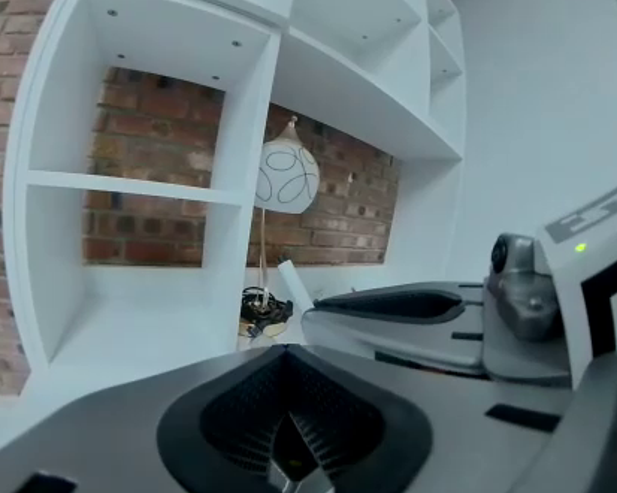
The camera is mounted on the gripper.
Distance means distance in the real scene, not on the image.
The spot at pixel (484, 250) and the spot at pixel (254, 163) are 0.72 m apart.
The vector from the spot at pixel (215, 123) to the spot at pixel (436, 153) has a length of 0.68 m.
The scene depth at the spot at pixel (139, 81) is 0.35 m.
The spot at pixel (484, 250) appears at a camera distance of 0.63 m.
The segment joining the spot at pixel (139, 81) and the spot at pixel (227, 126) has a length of 0.28 m.
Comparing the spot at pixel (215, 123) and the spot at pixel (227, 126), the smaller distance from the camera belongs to the spot at pixel (227, 126).
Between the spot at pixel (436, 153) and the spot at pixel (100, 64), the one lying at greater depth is the spot at pixel (436, 153).
